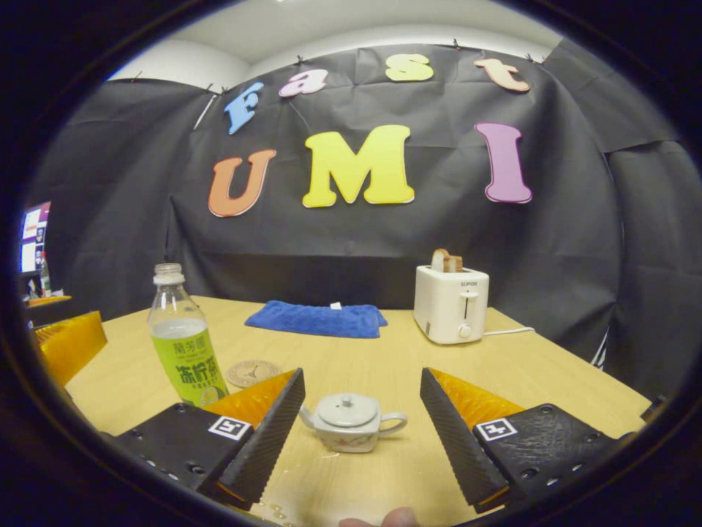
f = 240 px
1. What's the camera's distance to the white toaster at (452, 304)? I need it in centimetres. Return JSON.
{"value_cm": 43}
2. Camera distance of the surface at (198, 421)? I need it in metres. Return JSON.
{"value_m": 0.06}
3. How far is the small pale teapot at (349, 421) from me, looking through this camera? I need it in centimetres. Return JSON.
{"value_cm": 15}
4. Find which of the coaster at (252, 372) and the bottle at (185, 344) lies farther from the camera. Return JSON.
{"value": "coaster"}
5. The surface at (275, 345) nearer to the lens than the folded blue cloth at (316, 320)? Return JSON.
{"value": true}
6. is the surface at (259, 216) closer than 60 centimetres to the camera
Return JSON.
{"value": false}
